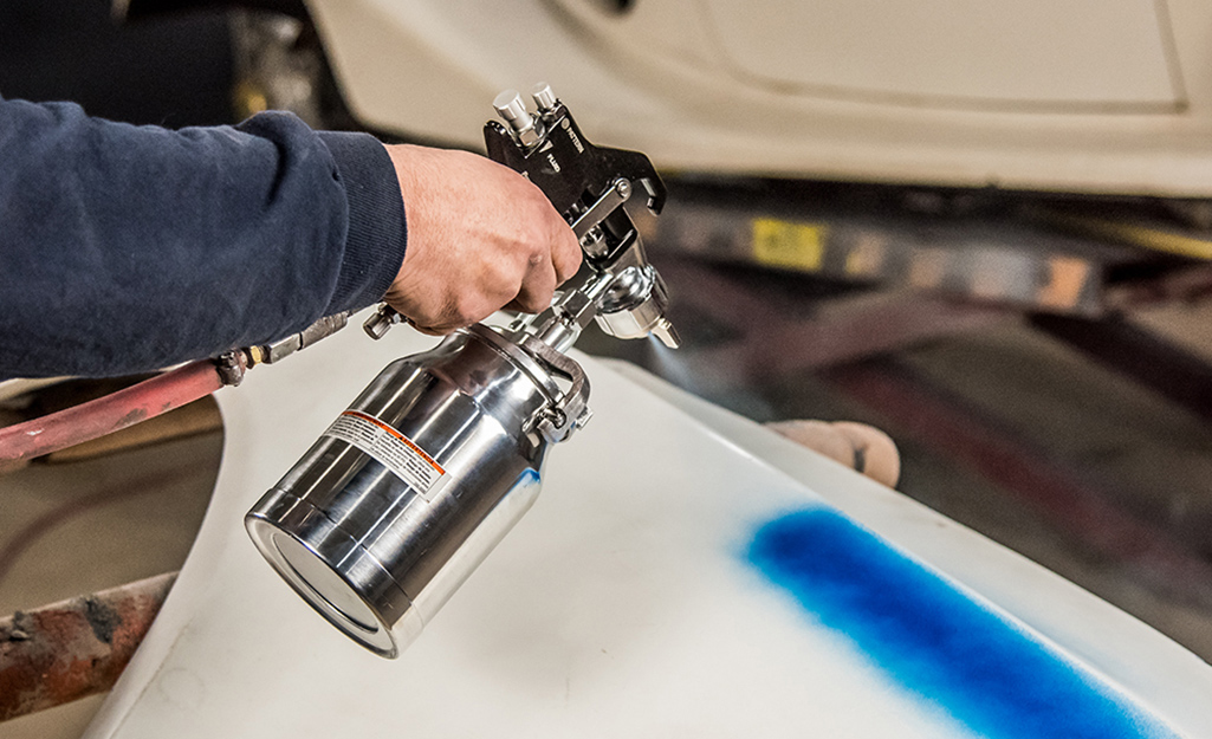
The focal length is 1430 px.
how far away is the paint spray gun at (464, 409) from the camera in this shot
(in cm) 71.7 centimetres
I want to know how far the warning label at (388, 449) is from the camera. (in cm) 70.1 centimetres
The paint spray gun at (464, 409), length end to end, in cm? 28.3 centimetres
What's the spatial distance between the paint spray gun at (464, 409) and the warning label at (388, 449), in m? 0.043 metres
